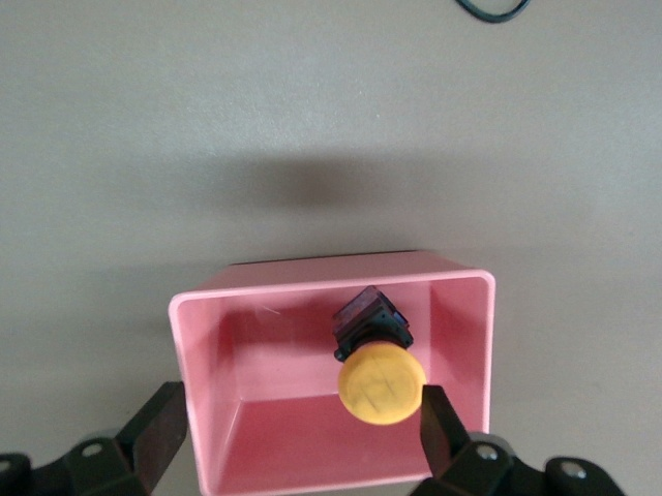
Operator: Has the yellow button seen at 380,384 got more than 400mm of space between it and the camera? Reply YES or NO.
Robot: NO
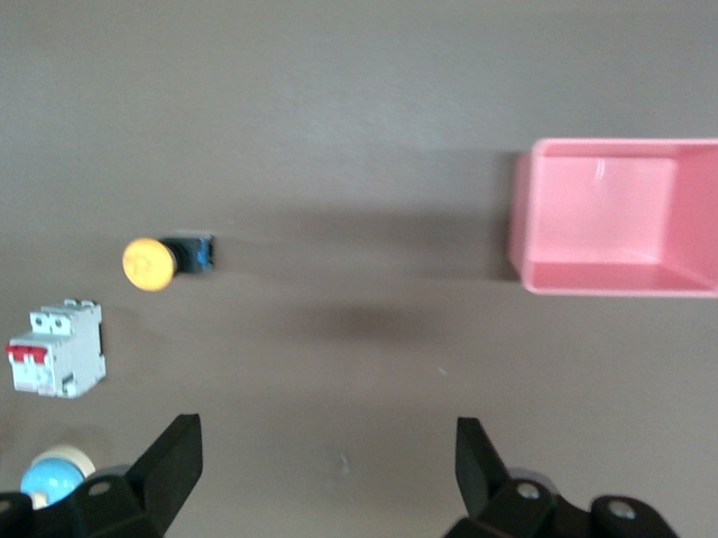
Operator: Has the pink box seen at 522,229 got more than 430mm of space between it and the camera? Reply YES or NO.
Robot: NO
